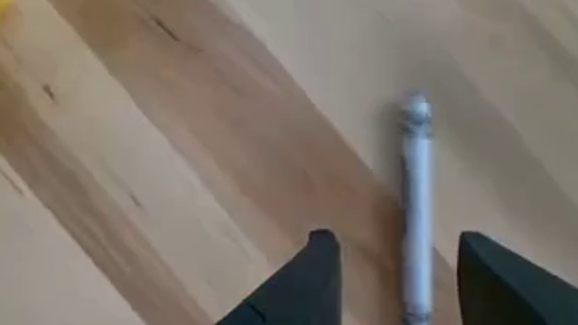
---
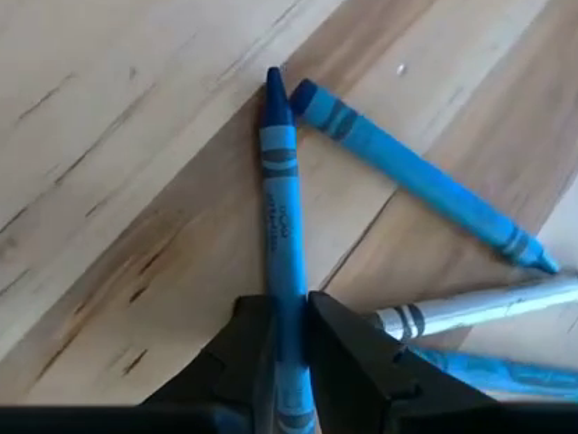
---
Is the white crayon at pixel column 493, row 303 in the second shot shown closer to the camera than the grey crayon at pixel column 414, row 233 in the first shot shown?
yes
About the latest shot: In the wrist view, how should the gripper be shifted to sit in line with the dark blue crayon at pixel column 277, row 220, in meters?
left: 0.005, up: 0.027
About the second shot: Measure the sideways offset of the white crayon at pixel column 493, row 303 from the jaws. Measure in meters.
right: 0.044
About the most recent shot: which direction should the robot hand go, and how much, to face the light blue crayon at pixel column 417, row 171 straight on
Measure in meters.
right: 0.024, up: 0.035
